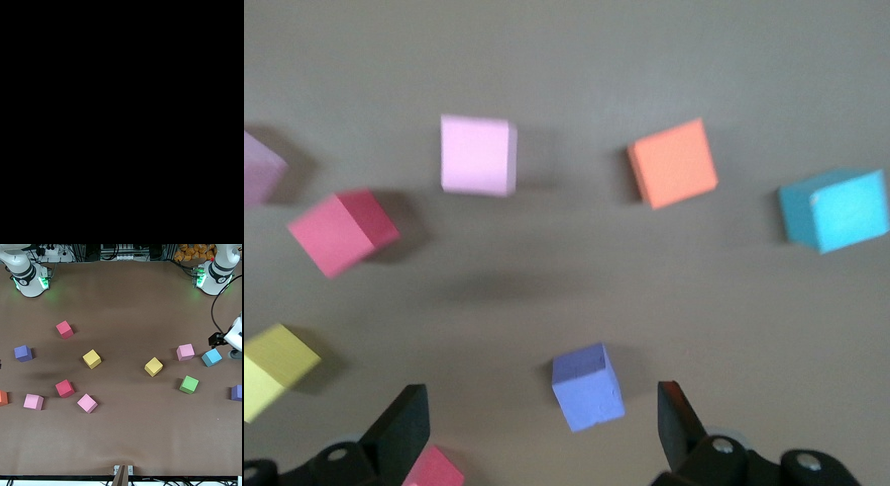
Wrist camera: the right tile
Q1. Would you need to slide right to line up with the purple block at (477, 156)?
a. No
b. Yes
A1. a

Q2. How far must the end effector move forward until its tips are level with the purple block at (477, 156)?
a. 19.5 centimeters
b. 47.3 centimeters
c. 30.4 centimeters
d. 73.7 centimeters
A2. a

